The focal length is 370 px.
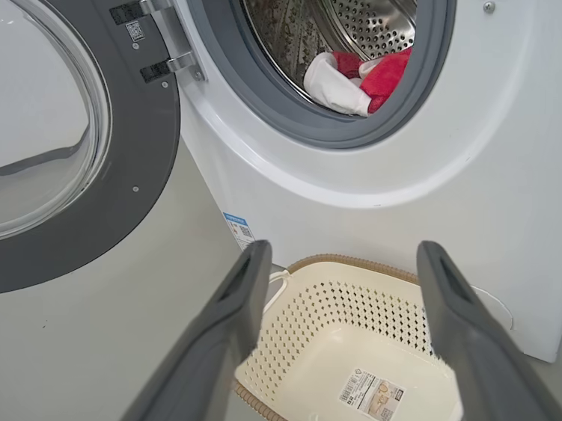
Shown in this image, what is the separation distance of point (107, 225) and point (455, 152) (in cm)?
45.9

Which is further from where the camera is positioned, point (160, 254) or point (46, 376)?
point (160, 254)

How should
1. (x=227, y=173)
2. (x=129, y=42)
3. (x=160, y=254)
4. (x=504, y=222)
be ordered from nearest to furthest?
1. (x=504, y=222)
2. (x=129, y=42)
3. (x=227, y=173)
4. (x=160, y=254)

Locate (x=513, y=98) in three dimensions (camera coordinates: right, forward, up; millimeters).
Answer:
(182, 261, 88)

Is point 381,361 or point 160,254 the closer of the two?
point 381,361

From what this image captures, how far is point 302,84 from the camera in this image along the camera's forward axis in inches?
20.63

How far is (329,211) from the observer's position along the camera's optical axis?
0.508 meters

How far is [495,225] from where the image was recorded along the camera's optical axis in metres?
0.345

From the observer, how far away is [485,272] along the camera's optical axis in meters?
0.394

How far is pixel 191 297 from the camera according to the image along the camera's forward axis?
764 mm

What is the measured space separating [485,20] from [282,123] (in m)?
0.278

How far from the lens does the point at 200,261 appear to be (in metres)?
0.844

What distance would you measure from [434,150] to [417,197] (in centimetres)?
5.7

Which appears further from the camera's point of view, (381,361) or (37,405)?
(37,405)

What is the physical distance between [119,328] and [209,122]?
458 millimetres

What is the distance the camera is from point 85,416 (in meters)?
0.624

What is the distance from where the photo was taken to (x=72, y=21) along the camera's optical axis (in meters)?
0.418

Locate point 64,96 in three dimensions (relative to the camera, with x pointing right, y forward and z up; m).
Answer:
(-0.247, 0.448, 0.132)

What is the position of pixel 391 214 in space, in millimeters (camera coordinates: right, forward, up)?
(133, 431, -5)

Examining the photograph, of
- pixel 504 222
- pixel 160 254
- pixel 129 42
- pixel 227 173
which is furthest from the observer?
pixel 160 254

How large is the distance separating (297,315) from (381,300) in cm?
12.8

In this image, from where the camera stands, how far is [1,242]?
0.478 metres

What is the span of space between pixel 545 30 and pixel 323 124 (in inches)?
10.40
